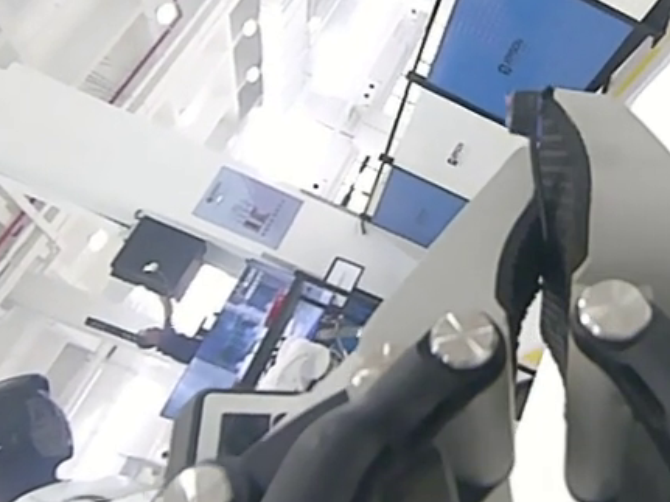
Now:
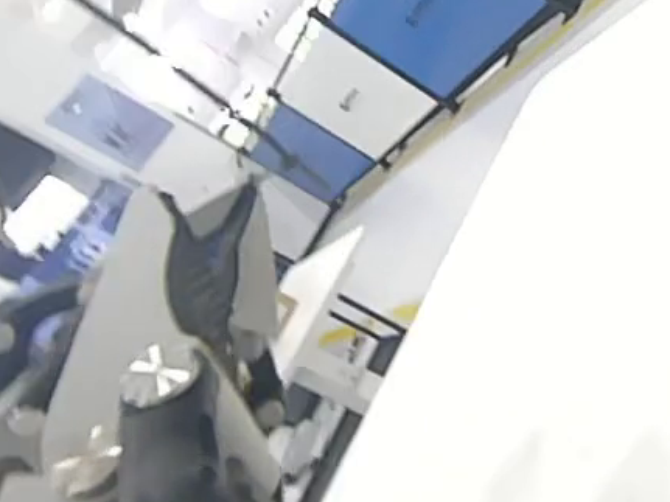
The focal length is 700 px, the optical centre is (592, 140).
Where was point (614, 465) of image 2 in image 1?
out of view
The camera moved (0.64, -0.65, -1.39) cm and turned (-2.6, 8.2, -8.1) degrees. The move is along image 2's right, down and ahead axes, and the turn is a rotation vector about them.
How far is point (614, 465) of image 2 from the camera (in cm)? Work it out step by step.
Match in image 1: out of view, so can't triangulate
Estimated depth ≈ 31.1 cm
